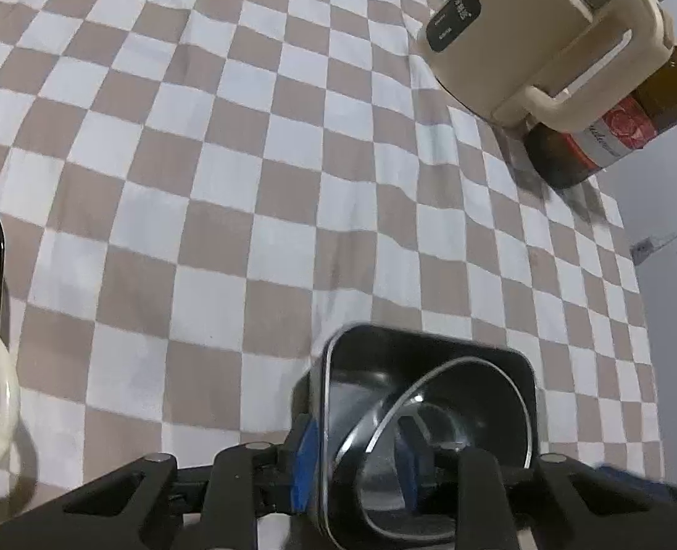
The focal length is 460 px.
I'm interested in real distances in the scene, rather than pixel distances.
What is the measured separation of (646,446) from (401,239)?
31.6 cm

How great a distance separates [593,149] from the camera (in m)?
0.350

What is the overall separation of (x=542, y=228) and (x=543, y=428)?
173 millimetres

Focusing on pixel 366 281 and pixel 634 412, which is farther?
pixel 634 412

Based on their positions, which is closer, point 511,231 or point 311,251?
point 311,251

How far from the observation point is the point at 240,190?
0.257 m

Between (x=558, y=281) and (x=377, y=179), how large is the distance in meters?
0.181

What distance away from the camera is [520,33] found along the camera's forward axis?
0.314 meters

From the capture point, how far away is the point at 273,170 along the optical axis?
0.271 meters

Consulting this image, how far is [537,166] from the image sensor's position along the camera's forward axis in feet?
1.315

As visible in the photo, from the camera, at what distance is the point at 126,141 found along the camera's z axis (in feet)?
0.775

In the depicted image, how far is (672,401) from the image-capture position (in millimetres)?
483

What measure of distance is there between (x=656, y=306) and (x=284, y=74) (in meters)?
0.546

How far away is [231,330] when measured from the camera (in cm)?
22.5

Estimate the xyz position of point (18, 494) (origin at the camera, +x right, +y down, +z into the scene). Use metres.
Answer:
(-0.143, 0.091, 0.149)

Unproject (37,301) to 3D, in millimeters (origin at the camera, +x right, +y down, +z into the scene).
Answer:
(-144, 9, 186)

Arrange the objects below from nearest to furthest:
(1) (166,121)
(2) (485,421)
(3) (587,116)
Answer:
1. (2) (485,421)
2. (1) (166,121)
3. (3) (587,116)

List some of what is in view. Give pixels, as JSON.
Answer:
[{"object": "square black pan", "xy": [490, 354]}]
